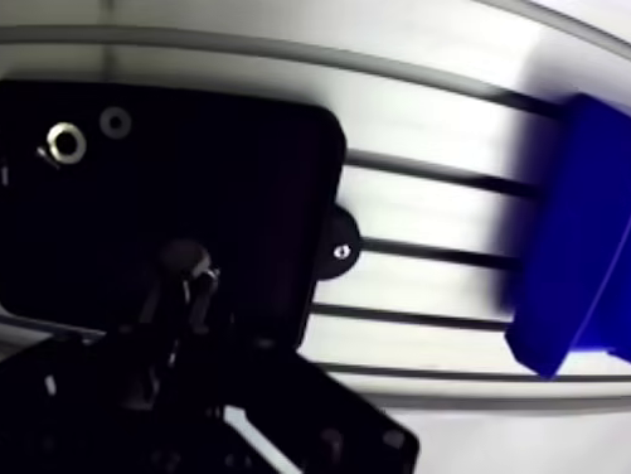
Q: Find the distance between point [537, 415] and the camera.
A: It's 353 mm away.
Q: What's the range from the camera to point [425, 378]?
A: The camera is 339 mm from point [425, 378].
Q: Tell me the distance between the camera and point [408, 217].
A: About 270 mm from the camera.
